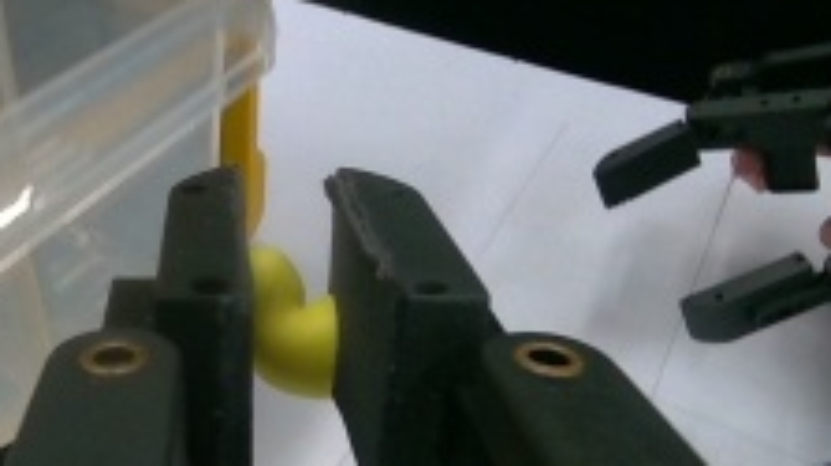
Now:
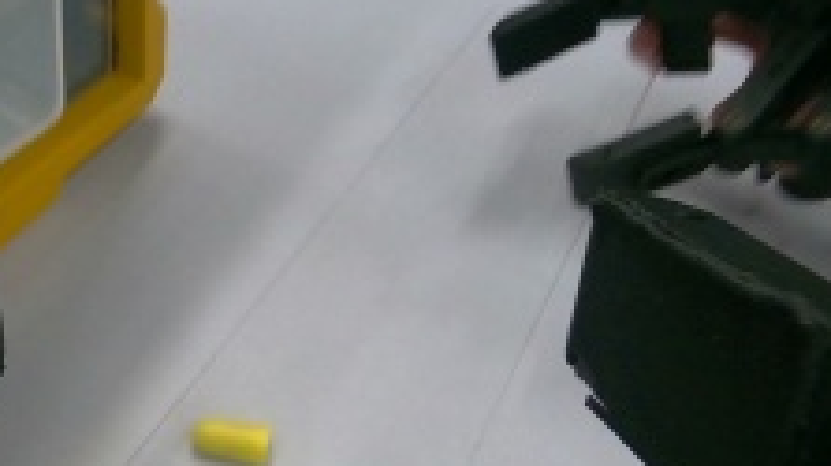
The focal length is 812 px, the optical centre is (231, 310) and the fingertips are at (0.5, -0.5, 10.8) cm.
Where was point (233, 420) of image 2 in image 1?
out of view
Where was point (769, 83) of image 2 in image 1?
out of view
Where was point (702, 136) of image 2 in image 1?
[815, 274]
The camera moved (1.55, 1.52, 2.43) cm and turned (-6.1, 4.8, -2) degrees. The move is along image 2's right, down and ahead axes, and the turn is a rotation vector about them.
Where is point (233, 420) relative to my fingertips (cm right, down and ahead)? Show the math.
Same point in image 1: out of view, so can't triangulate
Depth by eye ~ 26.9 cm
Right of the camera = (x - centre x) * depth / focal length = (233 - 231) * 26.9 / 812 = 0.1 cm
Down from the camera = (y - centre y) * depth / focal length = (420 - 310) * 26.9 / 812 = 3.6 cm
Offset = (right, down, depth) - fingertips = (0.1, 3.6, 26.9) - (0.5, -0.5, 10.8) = (-0.4, 4.1, 16.1) cm
Between the fingers? no
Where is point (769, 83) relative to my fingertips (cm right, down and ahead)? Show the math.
Same point in image 1: out of view, so can't triangulate
Depth by eye ~ 25.1 cm
Right of the camera ~ 16.8 cm
Down from the camera ~ -7.1 cm
Offset = (right, down, depth) - fingertips = (16.8, -7.1, 25.1) - (0.5, -0.5, 10.8) = (16.3, -6.6, 14.3) cm
Between the fingers? no
